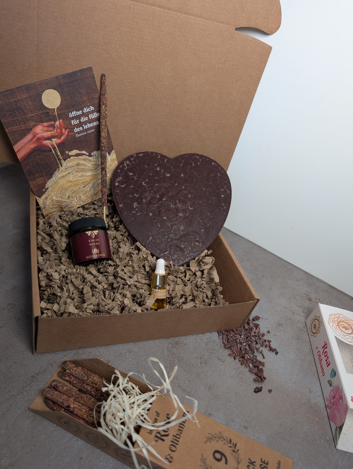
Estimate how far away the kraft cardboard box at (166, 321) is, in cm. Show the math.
Edge pixels: (31, 292), (256, 293)
Actual span ≈ 26.7 cm
Span in pixels = sqrt((256 - 31)^2 + (293 - 292)^2) = 225 px
Focal length ≈ 330 px
Depth = focal length * actual span / span in pixels = 330 * 26.7 / 225 = 39.2 cm
